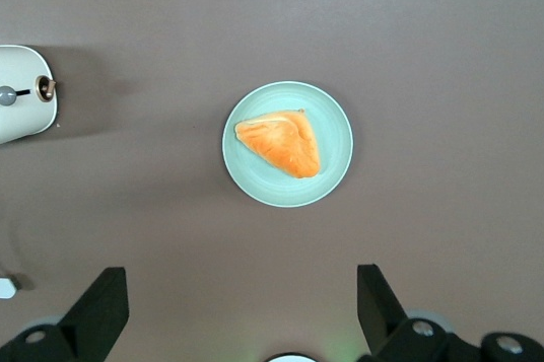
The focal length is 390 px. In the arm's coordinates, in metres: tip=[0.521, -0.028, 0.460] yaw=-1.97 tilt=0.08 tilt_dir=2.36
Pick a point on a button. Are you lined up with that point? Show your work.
Button: pixel (5, 95)
Spot straight below the gripper: (274, 103)
Gap right in the picture: about -0.320 m
Gap up in the picture: about 0.034 m
Picture right, in the arm's axes = (cos(yaw), sin(yaw)) = (cos(-1.97), sin(-1.97)) = (-0.389, -0.921)
Picture up, in the arm's axes = (-sin(yaw), cos(yaw)) = (0.921, -0.389)
Move = gap right * picture right + gap up * picture up = -0.320 * (-0.389, -0.921) + 0.034 * (0.921, -0.389) = (0.156, 0.281) m
Goal = tip + move = (0.521, -0.028) + (0.156, 0.281) = (0.677, 0.253) m
Length of the move = sqrt(0.156^2 + 0.281^2) = 0.321 m
Lined up (within 0.02 m)? 0.321 >= 0.02, so no
